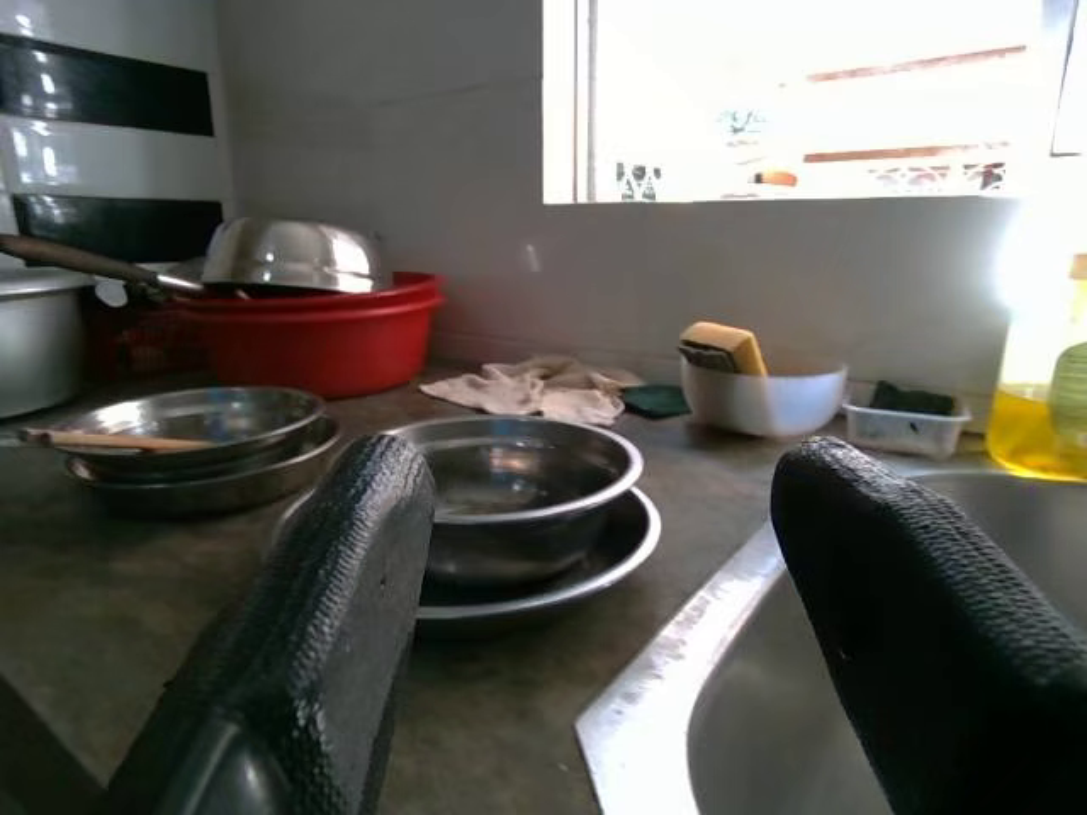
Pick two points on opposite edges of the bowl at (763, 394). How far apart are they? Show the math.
True size ≈ 12.2 cm
Edge pixels: (685, 394), (841, 394)
Apparent size = 841 - 685 = 156 px
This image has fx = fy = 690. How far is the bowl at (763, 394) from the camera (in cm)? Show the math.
Distance = focal length * true size / apparent size = 690 * 12.2 / 156 = 54.0 cm
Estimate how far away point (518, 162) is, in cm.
79.5
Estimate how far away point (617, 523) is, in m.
0.357
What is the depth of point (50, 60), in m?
0.876
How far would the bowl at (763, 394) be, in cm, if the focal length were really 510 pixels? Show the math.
Distance = focal length * true size / apparent size = 510 * 12.2 / 156 = 39.9 cm
